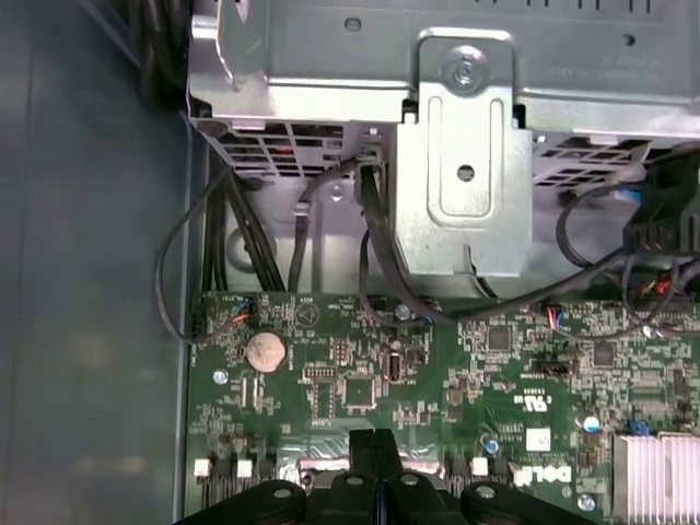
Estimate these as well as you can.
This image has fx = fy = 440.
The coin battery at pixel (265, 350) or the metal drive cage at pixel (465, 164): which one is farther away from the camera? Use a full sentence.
In terms of distance to the camera, between the coin battery at pixel (265, 350) and the metal drive cage at pixel (465, 164) the larger belongs to the coin battery.
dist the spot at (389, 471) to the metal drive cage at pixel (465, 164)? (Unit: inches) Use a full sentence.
The Euclidean distance from the spot at (389, 471) to the metal drive cage at pixel (465, 164) measures 4.0 inches.
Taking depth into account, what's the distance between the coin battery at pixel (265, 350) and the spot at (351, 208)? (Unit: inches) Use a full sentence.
A straight line from the coin battery at pixel (265, 350) to the spot at (351, 208) would be 3.6 inches long.
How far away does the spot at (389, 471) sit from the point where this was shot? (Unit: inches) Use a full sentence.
The spot at (389, 471) lies at roughly 4.7 inches from the camera.
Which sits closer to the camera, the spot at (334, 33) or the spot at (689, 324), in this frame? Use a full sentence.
Between the spot at (334, 33) and the spot at (689, 324), the one that comes first in depth is the spot at (334, 33).
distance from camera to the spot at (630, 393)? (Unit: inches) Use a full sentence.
Relative to the camera, the spot at (630, 393) sits at a depth of 9.1 inches.
